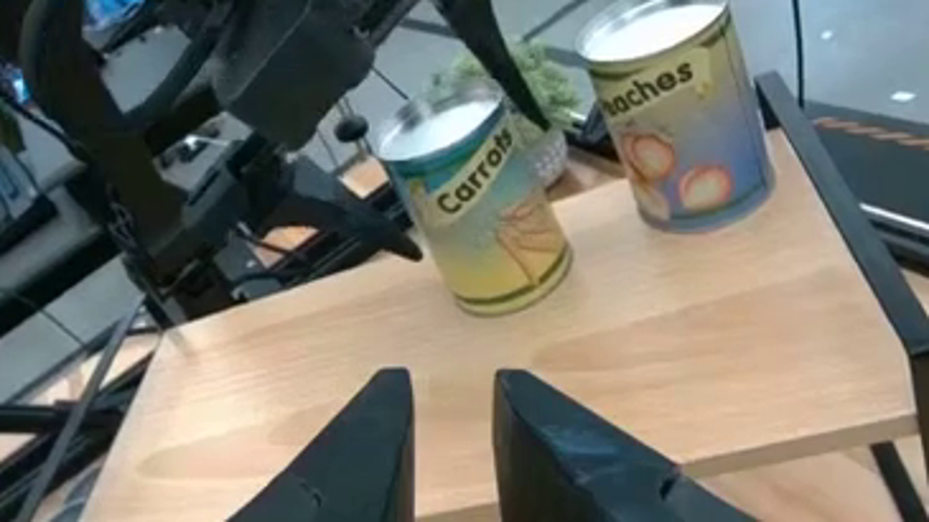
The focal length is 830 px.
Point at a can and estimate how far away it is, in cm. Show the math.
Location: (657, 47)
Opposite edges: (609, 128), (750, 87)
Apparent size = sqrt((750 - 609)**2 + (128 - 87)**2) = 147 px
Real size ~ 6.2 cm
Depth = focal length * real size / apparent size = 830 * 6.2 / 147 = 35.0 cm
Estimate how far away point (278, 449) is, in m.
0.416
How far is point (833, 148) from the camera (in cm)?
190.6
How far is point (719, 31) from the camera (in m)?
0.342
